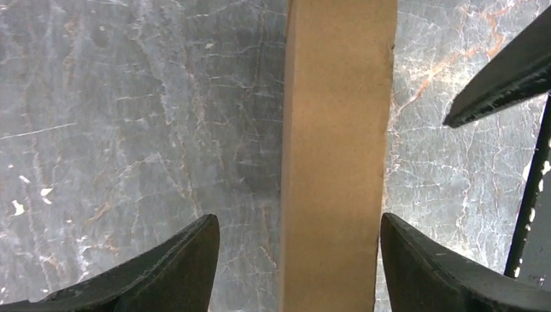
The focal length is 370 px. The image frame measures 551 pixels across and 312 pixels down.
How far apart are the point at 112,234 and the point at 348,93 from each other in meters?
0.225

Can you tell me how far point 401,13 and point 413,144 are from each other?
85 mm

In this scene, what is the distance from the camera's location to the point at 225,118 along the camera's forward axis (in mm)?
255

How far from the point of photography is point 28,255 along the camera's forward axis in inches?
11.06

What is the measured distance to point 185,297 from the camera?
10.6 centimetres

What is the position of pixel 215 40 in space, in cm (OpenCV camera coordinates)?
(-3.9, -7.6, 25.2)

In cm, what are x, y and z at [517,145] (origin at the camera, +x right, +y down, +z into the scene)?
(16.1, -0.7, 23.3)

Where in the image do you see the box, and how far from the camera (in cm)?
[335, 166], 11.5 cm

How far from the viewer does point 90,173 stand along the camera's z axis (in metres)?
0.270

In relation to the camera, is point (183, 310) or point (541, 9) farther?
point (541, 9)

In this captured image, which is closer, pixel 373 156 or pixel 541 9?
pixel 373 156

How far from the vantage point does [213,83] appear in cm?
25.4

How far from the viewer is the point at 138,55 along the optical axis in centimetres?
25.9

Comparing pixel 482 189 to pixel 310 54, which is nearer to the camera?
pixel 310 54

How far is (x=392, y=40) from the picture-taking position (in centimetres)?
11.0

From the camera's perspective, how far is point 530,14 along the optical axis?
0.743ft

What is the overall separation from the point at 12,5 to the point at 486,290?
321mm

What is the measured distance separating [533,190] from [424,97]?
0.319ft
